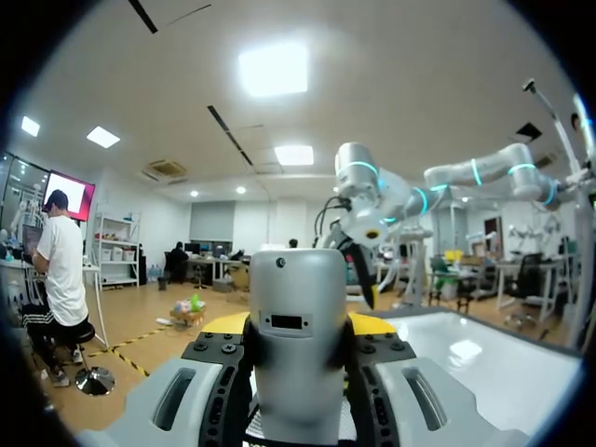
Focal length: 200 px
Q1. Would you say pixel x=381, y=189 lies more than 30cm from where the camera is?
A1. yes

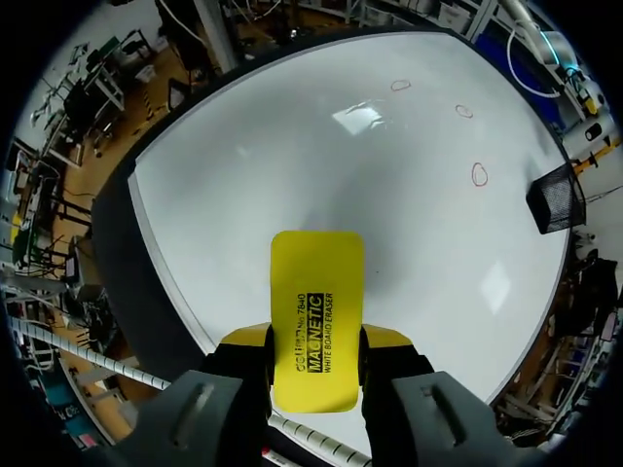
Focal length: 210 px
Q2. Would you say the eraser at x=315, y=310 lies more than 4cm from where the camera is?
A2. yes

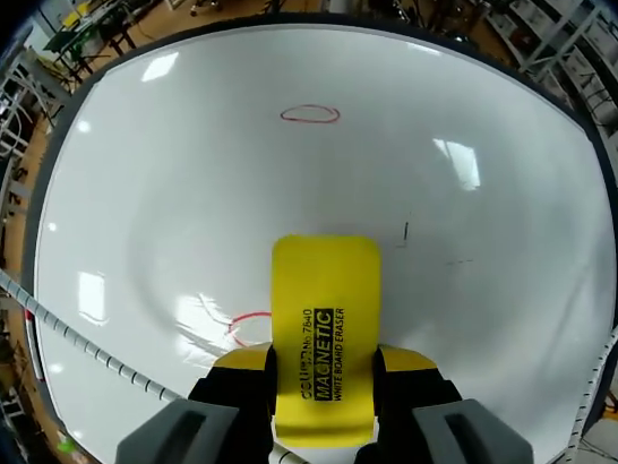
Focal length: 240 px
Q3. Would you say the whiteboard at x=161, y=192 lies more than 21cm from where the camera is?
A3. no

